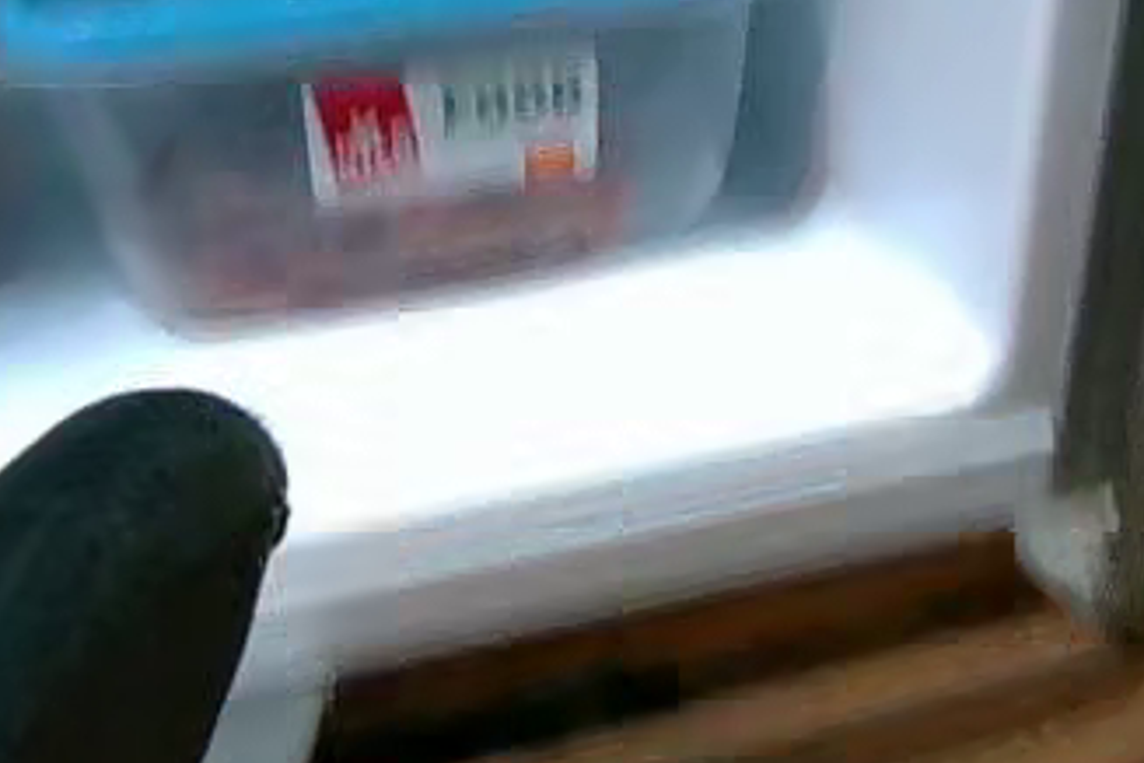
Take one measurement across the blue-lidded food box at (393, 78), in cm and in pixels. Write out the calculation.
True span ≈ 14.6 cm
Edge pixels: (68, 120), (741, 35)
Span in the image = √((741 − 68)² + (120 − 35)²) = 678 px
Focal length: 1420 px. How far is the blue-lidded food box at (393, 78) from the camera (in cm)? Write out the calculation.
Distance from the camera = focal length × true span / span in the image = 1420 × 14.6 / 678 = 30.6 cm
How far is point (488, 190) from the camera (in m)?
0.32
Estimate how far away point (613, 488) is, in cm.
27.2
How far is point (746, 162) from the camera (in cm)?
35.6
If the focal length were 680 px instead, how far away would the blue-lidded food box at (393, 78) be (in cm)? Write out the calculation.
Distance from the camera = focal length × true span / span in the image = 680 × 14.6 / 678 = 14.6 cm
